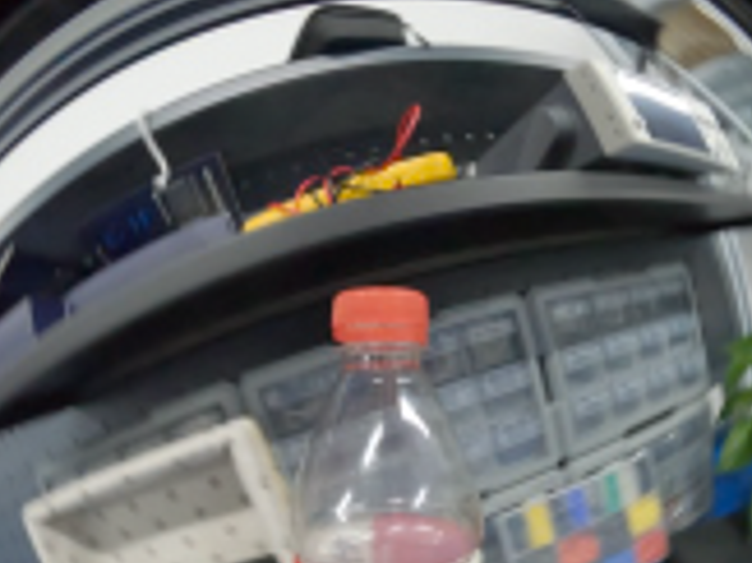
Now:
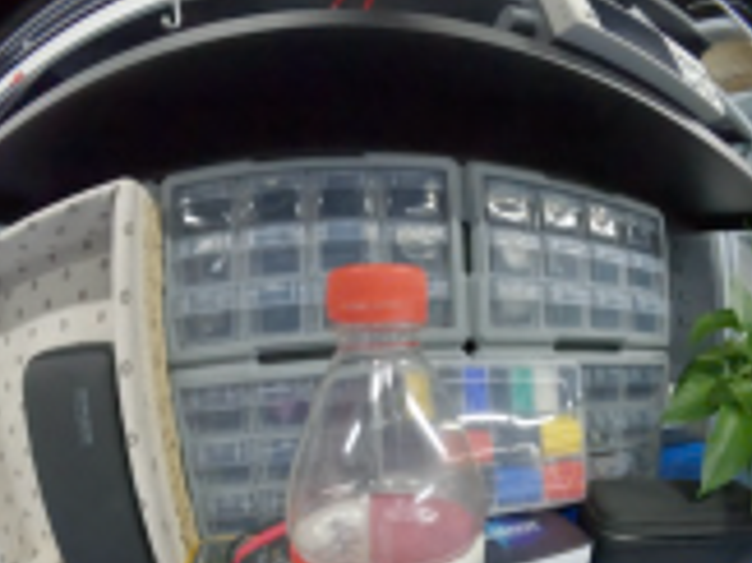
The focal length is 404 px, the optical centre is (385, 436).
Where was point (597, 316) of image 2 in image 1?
[652, 394]
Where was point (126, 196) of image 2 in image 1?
[244, 446]
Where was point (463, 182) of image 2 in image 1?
[531, 316]
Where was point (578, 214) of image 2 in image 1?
[625, 305]
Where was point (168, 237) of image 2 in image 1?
[274, 444]
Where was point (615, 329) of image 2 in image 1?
[667, 398]
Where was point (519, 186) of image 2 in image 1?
[574, 300]
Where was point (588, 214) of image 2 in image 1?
[631, 301]
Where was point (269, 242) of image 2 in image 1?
hidden
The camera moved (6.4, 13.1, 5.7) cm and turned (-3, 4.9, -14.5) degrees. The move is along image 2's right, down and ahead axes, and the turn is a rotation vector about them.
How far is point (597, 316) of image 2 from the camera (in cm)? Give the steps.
Match in image 1: (652, 394)
Lens distortion: too large to triangulate
Depth by eye ~ 36.3 cm
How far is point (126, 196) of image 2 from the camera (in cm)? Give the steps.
Match in image 1: (244, 446)
Lens distortion: too large to triangulate
Depth by eye ~ 19.2 cm
